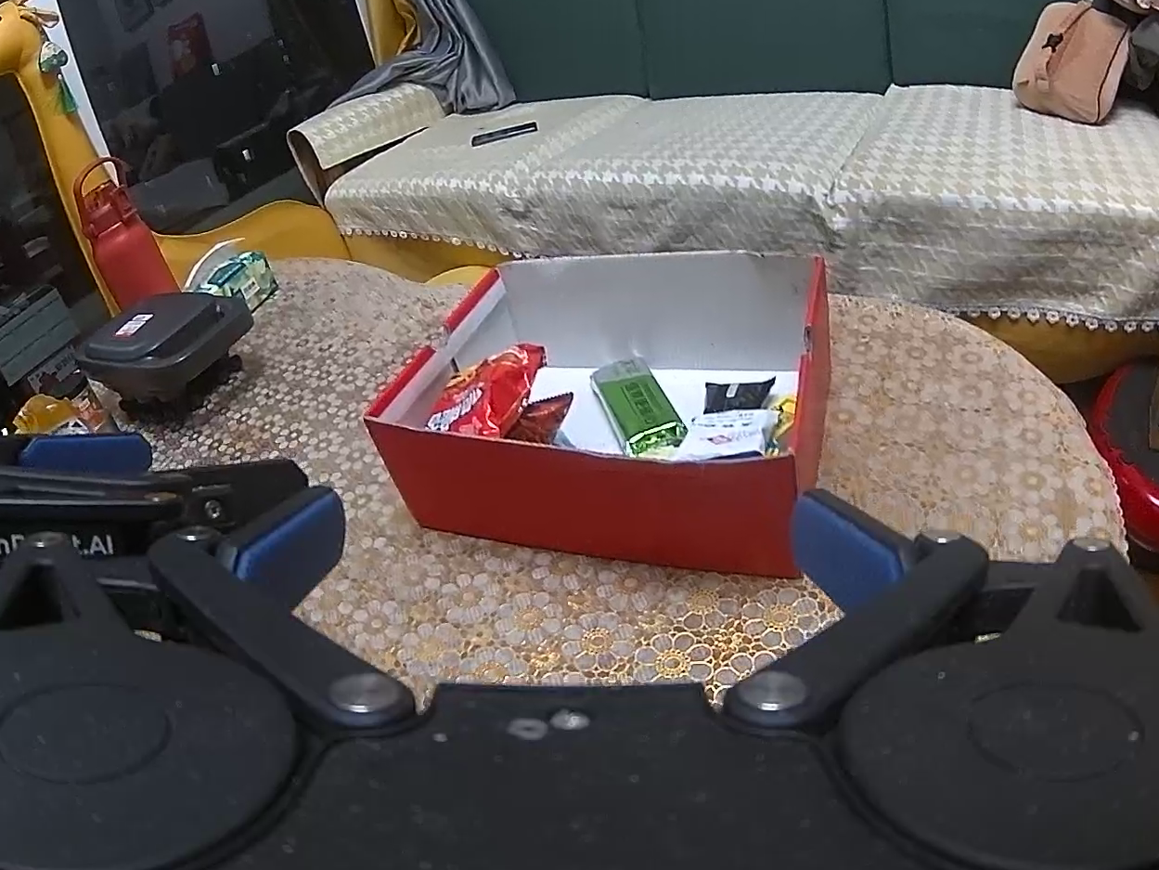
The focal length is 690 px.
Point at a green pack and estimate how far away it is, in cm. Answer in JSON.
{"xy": [637, 408], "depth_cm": 51.9}
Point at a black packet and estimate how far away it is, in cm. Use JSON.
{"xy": [737, 396], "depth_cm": 48.6}
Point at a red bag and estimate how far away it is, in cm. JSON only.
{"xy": [484, 392], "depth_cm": 44.5}
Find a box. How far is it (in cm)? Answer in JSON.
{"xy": [596, 499], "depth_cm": 38.6}
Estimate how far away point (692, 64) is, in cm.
160.9
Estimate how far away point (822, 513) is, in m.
0.115
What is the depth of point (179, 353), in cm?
65.0
